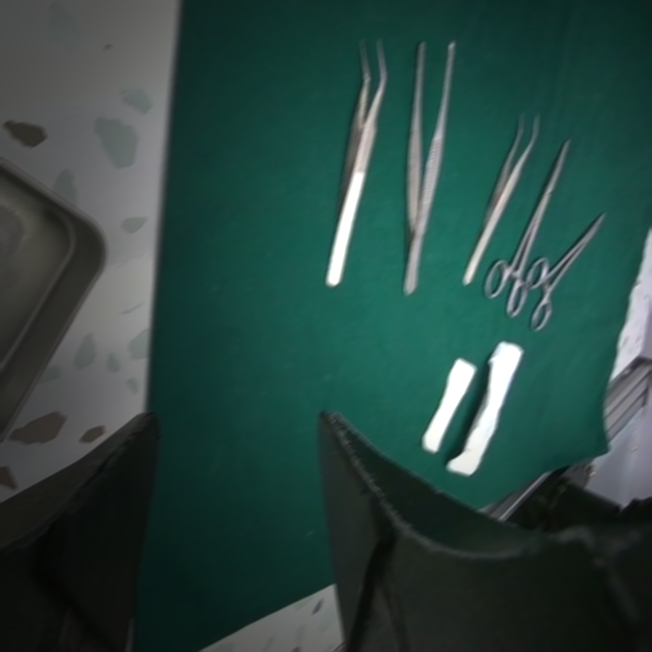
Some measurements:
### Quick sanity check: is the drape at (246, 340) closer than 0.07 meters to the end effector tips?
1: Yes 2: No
2

